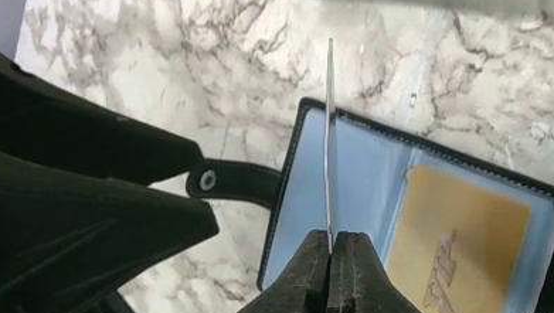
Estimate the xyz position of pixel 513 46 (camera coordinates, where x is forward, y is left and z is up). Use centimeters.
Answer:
(22.0, -8.8, 4.1)

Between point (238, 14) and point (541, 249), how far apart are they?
0.230 meters

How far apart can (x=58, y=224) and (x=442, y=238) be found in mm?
134

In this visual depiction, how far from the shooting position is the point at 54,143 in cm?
26.1

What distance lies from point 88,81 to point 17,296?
322 mm

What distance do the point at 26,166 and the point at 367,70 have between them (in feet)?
0.477

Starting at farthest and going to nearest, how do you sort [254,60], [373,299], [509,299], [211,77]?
1. [211,77]
2. [254,60]
3. [509,299]
4. [373,299]

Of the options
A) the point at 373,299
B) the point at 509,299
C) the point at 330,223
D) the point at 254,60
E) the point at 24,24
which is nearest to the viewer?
the point at 373,299

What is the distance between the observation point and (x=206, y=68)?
1.262ft

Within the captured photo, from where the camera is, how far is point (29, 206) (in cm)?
21.0

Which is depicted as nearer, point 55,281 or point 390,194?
point 55,281

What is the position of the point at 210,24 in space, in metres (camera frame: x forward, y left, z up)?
(0.384, 0.039, 0.080)

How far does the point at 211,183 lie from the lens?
0.307 metres

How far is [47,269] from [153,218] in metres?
0.039

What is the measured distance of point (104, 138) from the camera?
0.264 m

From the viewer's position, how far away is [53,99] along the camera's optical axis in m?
0.253

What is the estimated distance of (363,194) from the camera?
26.1cm

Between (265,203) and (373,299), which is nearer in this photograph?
(373,299)

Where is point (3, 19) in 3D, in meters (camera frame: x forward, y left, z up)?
(0.684, 0.280, 0.142)

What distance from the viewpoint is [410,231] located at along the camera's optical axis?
0.777 ft

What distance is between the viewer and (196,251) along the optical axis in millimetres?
378

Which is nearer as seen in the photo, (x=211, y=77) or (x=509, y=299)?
(x=509, y=299)
